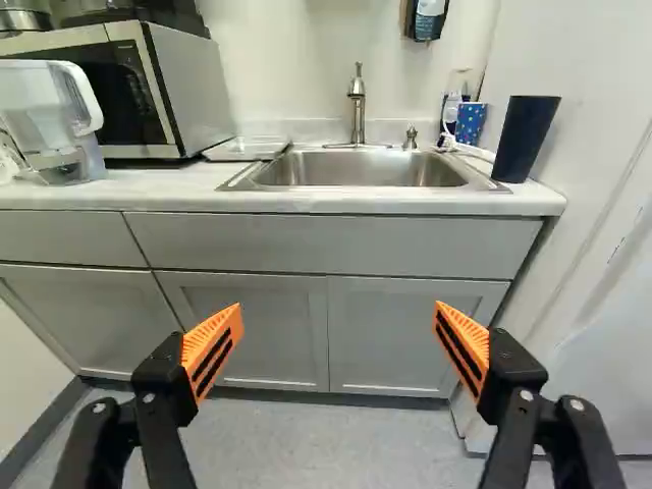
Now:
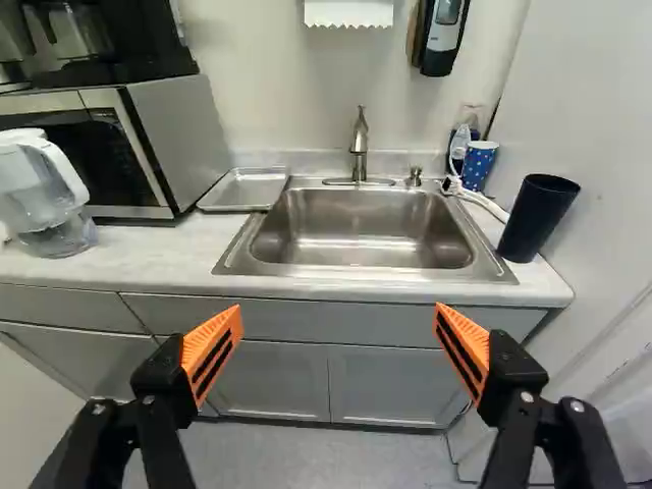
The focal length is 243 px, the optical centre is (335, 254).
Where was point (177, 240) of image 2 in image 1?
[182, 175]
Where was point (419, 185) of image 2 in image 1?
[415, 148]
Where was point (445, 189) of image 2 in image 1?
[440, 146]
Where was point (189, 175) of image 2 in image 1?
[196, 129]
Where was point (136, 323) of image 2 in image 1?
[137, 255]
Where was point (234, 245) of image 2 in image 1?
[238, 176]
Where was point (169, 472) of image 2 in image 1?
on the gripper
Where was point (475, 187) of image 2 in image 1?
[468, 143]
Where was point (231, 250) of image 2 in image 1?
[235, 178]
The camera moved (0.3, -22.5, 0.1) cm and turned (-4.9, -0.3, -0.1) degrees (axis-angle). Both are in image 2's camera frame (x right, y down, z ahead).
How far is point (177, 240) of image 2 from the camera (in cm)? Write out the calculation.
In image 1: (182, 175)
Lens distortion: small
Corrected for the turn = (182, 175) rotated by (4.9, 0.3, 0.1) degrees = (179, 151)
Shift in y = 151 - 240 = -89 px
Pixels from centre = 151 - 254 = -103 px
Depth = (focal length * move down - pixels from centre * move ahead) / shift = (243 * (-22.5) - (-103) * 0.1) / (-89) = (-5467.5 - (-10.3)) / (-89) = -5457.2 / (-89) = 61.3 cm
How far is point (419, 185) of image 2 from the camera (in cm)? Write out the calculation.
In image 1: (415, 148)
Lens distortion: small
Corrected for the turn = (415, 148) rotated by (4.9, 0.3, 0.1) degrees = (420, 122)
Shift in y = 122 - 185 = -63 px
Pixels from centre = 122 - 254 = -132 px
Depth = (focal length * move down - pixels from centre * move ahead) / shift = (243 * (-22.5) - (-132) * 0.1) / (-63) = (-5467.5 - (-13.2)) / (-63) = -5454.3 / (-63) = 86.6 cm
